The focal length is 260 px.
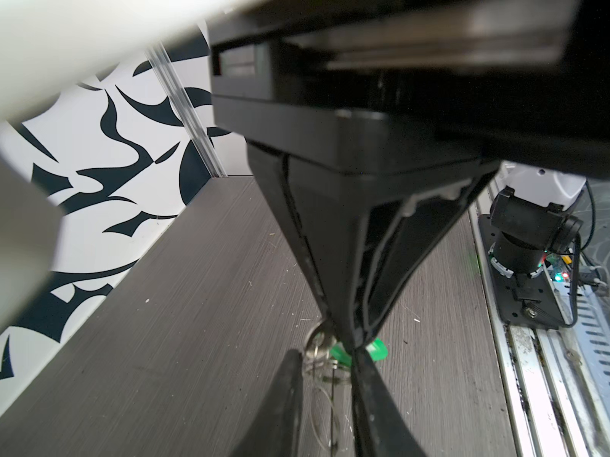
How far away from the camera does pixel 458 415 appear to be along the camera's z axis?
29.0 cm

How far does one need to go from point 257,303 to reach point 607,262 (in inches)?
21.58

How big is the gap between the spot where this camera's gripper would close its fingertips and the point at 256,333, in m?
0.36

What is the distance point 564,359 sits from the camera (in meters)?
0.29

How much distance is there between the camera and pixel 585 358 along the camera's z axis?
286mm

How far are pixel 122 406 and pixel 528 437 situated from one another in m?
0.52

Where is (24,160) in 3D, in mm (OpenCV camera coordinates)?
(-487, -112, 483)

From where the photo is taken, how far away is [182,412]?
0.38 meters

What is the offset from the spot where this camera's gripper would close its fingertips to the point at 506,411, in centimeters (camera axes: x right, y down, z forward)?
(22.2, 14.7, 18.4)

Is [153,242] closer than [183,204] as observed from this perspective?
Yes

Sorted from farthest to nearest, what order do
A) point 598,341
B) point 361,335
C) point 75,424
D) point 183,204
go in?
point 183,204, point 75,424, point 598,341, point 361,335

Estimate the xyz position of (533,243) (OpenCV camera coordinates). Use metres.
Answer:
(0.287, 0.017, 0.299)

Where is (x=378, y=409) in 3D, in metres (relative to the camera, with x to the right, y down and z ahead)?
(0.020, 0.045, 0.069)

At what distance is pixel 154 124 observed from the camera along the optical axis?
0.70m

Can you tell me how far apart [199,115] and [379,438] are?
85.7 centimetres

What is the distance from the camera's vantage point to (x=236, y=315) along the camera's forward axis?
1.509ft

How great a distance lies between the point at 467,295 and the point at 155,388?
488 millimetres

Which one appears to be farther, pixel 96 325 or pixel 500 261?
pixel 96 325

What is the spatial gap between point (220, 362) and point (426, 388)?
0.29 metres

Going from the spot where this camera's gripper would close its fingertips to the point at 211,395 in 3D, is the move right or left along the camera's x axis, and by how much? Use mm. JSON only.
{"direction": "left", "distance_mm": 136}

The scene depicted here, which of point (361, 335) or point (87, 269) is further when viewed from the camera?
point (87, 269)

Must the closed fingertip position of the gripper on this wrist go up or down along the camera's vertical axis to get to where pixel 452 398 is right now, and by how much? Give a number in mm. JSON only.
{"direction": "down", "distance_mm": 144}

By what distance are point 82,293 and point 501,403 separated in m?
0.74

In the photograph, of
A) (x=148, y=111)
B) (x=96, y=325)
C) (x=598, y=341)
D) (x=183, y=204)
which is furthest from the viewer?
(x=183, y=204)

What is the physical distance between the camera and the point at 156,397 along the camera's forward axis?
0.40m

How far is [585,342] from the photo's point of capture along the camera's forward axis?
0.30 meters

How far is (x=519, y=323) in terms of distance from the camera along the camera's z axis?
0.32 m
